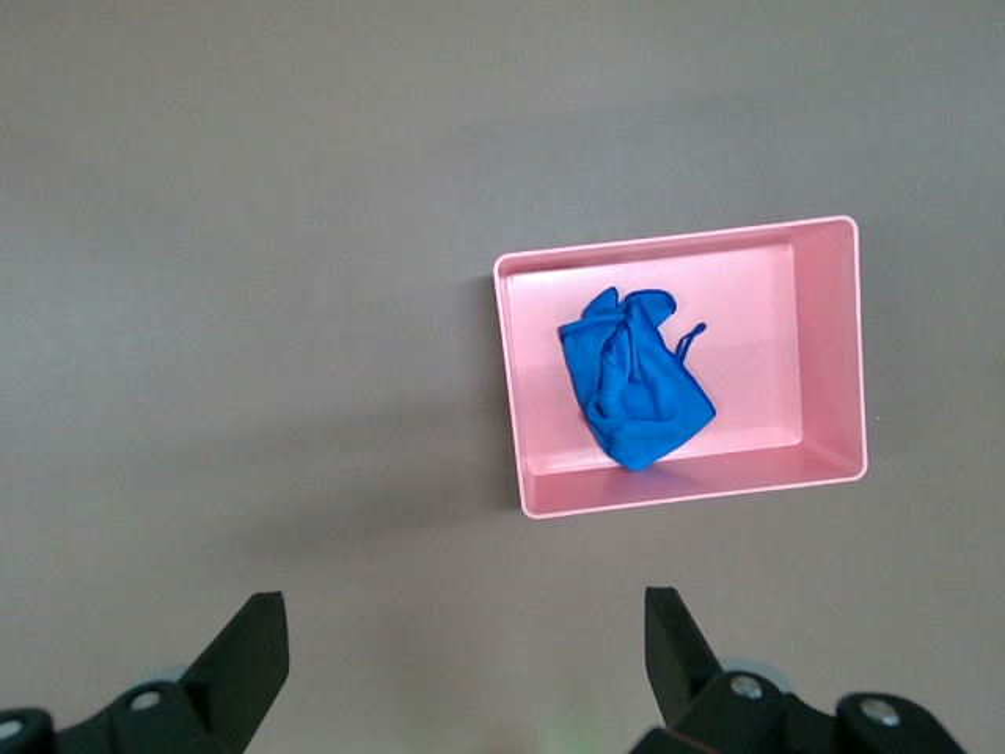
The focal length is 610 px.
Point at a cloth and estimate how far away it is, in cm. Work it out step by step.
Location: (632, 377)
Edges: (622, 299), (666, 452)
Span in pixels = √((666 - 622)² + (452 - 299)²) = 159 px
Actual span ≈ 16.7 cm
Distance = focal length · actual span / span in pixels = 610 · 16.7 / 159 = 64.1 cm
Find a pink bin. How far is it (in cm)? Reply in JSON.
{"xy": [785, 344], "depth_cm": 63.8}
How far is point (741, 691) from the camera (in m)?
0.103
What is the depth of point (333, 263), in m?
0.622
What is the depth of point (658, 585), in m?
0.674
